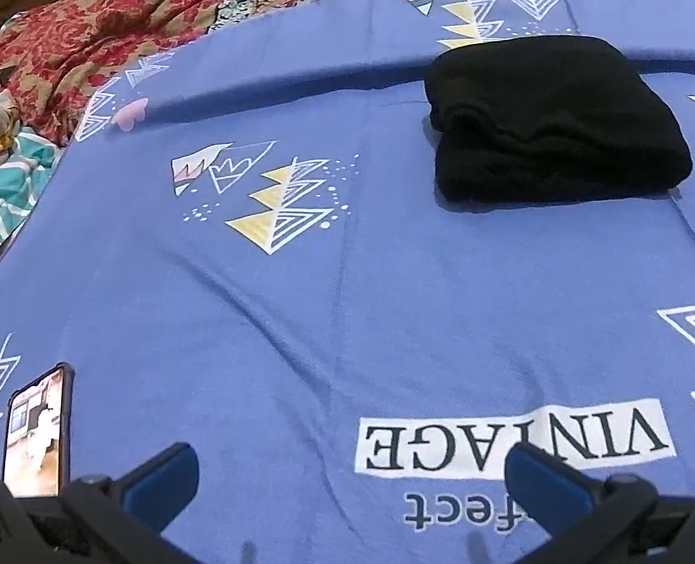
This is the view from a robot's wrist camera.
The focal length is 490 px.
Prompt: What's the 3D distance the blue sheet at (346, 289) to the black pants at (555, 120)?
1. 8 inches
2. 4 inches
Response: 1

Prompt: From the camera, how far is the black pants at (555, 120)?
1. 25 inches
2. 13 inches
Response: 2

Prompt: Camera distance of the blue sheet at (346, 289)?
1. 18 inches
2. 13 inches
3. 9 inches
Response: 2

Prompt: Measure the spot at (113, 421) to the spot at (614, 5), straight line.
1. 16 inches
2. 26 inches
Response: 2

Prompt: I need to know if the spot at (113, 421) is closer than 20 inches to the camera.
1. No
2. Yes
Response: 2

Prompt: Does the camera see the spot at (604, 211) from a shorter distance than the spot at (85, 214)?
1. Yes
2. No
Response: 1

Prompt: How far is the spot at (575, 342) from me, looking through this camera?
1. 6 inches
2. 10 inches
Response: 2

